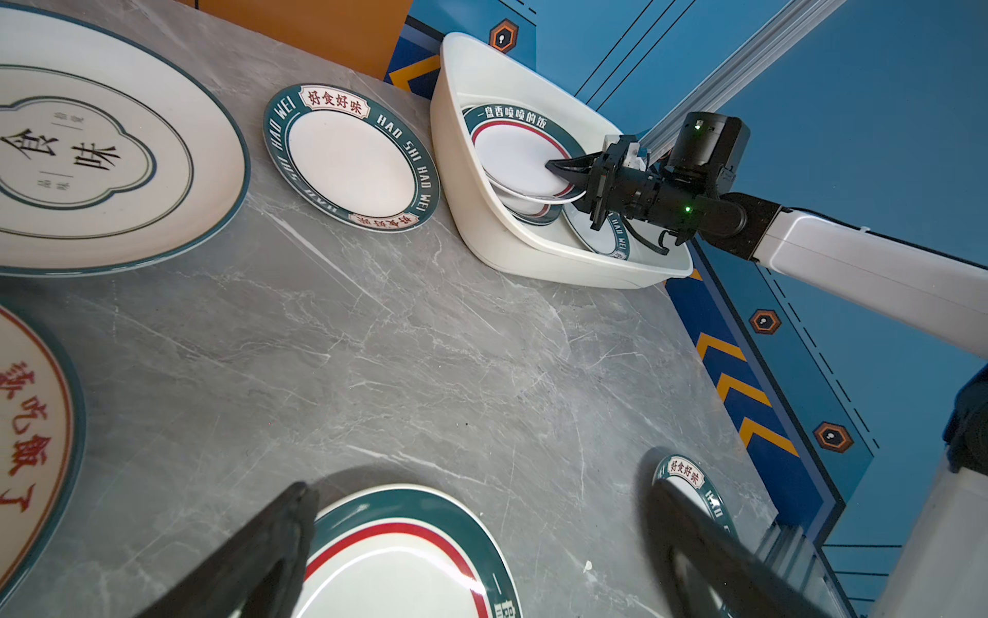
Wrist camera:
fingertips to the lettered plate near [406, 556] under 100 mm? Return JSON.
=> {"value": false}
